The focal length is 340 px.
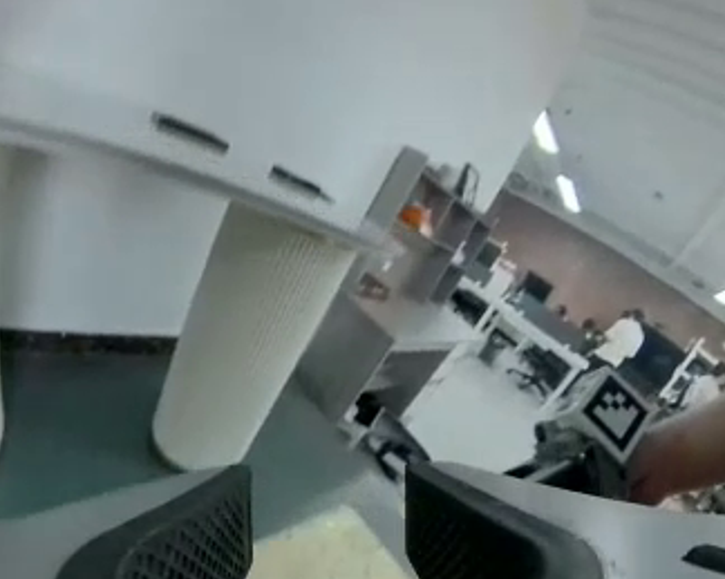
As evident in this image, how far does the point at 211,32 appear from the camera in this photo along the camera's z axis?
0.702m

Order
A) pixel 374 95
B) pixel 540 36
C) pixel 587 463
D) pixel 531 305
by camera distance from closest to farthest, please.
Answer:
pixel 587 463, pixel 374 95, pixel 540 36, pixel 531 305

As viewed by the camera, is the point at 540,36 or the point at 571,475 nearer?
the point at 571,475

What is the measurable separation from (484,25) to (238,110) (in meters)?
1.188

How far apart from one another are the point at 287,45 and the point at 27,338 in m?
1.225

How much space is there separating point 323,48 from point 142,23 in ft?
1.757

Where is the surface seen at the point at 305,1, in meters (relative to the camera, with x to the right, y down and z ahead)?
(-0.141, -0.838, 0.802)

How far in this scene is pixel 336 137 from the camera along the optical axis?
116.2 cm

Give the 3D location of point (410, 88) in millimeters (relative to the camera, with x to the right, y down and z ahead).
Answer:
(204, -798, 1241)

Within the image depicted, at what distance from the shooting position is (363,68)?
1060 millimetres

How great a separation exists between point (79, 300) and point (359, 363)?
1101mm

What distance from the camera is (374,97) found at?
1.161 meters

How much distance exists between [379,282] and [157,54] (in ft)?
4.546

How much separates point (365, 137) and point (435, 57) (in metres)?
0.458

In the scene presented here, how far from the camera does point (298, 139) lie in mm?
1066

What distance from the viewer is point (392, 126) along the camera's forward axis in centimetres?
129.8

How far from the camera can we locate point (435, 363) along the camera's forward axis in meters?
1.930

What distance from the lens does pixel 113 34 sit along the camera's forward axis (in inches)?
21.80

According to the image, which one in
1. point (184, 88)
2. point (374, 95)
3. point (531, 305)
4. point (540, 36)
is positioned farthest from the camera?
point (531, 305)

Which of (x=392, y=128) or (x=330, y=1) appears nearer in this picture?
(x=330, y=1)

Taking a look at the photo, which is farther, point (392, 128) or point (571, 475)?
point (392, 128)

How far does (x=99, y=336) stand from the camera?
0.948 m

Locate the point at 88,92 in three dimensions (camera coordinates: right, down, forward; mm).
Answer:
(-634, -484, 587)
